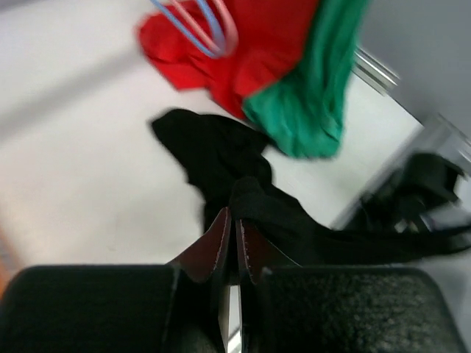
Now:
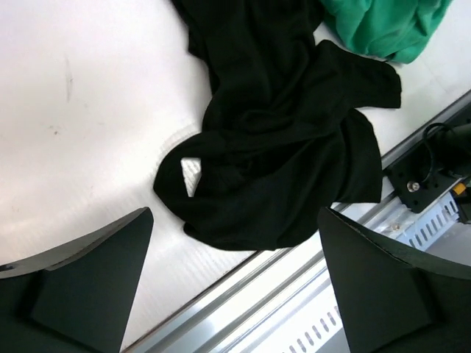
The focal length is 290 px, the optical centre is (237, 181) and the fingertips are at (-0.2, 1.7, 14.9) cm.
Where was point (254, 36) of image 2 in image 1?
[225, 166]
